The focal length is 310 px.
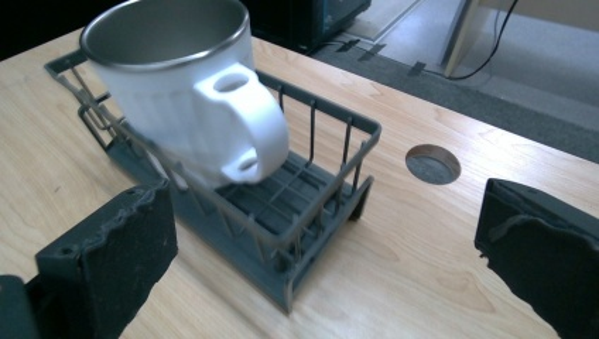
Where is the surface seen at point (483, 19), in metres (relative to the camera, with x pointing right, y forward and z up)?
(0.849, 1.399, 0.690)

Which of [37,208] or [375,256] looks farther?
[37,208]

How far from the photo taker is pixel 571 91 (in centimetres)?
130.6

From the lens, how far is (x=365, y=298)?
21.0 centimetres

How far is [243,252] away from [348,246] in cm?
7.9

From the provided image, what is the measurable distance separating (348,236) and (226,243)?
0.093 metres

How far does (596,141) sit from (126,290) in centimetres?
155.9

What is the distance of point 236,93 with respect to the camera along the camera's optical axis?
0.149m

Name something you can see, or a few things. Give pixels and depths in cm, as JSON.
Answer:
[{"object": "mug", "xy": [178, 92], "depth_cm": 15.3}]

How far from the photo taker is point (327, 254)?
23.2 cm

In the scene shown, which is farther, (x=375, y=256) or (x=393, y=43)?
(x=393, y=43)

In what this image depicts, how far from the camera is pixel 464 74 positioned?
4.601ft

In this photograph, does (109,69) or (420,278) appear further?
(420,278)

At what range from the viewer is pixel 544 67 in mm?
1415

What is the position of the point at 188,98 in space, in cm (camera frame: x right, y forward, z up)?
(-5.6, 15.7, 3.6)

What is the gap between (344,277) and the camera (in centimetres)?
22.0

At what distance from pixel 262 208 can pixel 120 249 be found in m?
0.168

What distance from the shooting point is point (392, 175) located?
10.90 inches
